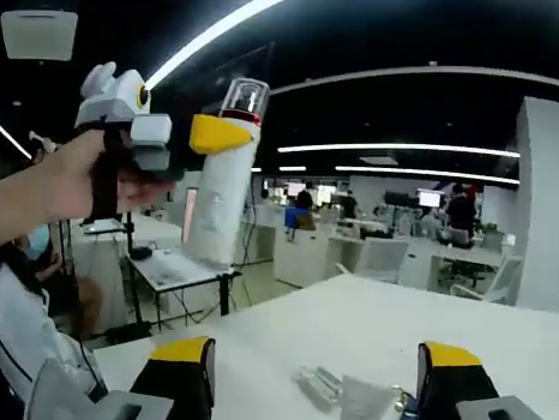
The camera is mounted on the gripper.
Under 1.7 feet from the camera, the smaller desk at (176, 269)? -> No.
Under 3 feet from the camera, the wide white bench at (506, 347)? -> Yes.
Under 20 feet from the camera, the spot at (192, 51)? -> Yes.
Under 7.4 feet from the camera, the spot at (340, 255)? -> No.
